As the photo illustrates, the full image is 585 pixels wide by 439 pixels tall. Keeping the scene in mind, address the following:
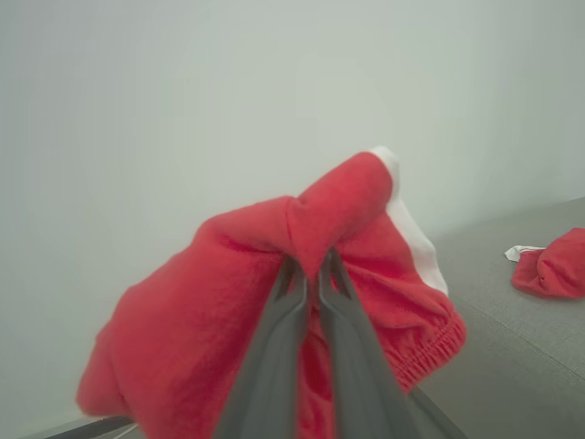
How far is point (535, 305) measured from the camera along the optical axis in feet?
1.39

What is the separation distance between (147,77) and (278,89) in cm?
21.0

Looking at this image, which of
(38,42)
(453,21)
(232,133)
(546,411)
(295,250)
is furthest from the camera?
(453,21)

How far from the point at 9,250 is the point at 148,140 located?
0.904ft

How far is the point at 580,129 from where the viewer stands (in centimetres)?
98.5

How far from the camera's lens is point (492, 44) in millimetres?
673

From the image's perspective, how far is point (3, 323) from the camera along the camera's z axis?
0.51 metres

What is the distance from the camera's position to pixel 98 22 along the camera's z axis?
1.382 feet

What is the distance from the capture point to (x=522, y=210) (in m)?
1.02

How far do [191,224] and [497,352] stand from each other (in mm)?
559

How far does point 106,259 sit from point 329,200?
56.5 cm

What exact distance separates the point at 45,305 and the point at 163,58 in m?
0.46

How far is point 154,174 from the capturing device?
1.708 feet

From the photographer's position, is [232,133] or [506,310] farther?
[232,133]

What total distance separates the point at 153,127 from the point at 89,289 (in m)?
0.31

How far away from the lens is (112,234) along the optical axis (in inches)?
20.83

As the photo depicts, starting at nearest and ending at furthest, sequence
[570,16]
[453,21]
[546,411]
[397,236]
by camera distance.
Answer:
[397,236], [546,411], [453,21], [570,16]

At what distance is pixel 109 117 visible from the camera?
0.47 meters

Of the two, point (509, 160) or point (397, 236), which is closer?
point (397, 236)

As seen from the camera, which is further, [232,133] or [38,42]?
[232,133]

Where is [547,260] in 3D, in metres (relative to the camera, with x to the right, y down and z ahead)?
(0.409, 0.065, 0.431)

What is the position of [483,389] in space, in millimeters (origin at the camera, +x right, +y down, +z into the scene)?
(304, 271, 428)

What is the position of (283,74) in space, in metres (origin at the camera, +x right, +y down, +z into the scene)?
(-0.015, -0.258, 0.538)
